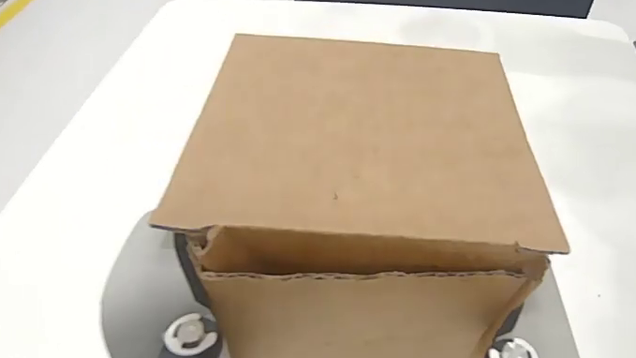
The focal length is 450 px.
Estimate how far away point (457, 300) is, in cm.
9.9
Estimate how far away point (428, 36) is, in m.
0.528
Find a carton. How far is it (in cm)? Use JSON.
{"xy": [361, 156], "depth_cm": 10.1}
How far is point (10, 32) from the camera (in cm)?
187.4
